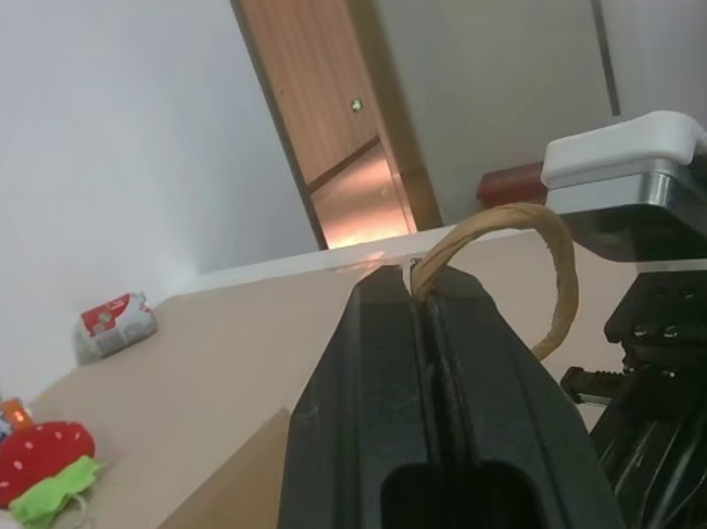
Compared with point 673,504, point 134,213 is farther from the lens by 0.777 m.
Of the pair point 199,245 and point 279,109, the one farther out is point 279,109.
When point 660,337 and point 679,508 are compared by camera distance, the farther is point 660,337.
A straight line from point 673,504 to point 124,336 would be 0.760 m long.
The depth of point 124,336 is 0.793 m.
